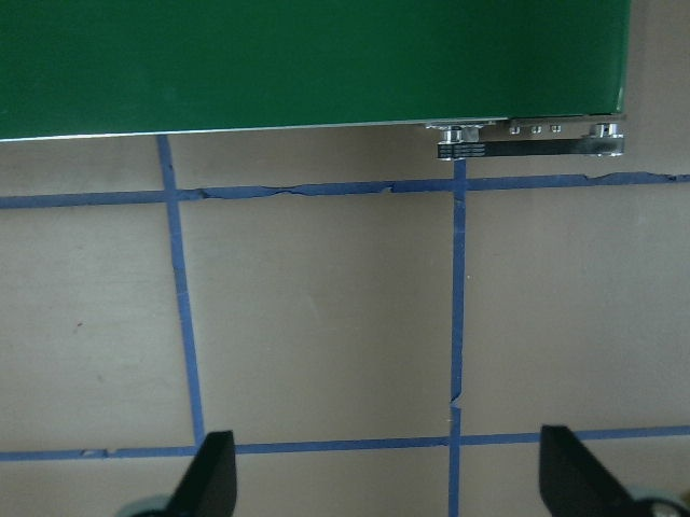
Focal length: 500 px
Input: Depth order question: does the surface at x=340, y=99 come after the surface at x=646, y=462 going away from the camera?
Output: No
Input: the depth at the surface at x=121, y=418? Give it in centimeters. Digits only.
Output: 46.3
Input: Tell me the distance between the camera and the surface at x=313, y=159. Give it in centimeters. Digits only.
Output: 41.0
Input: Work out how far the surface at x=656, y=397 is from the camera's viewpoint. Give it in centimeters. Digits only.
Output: 46.7
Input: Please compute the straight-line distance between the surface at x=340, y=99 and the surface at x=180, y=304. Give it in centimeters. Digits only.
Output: 23.0
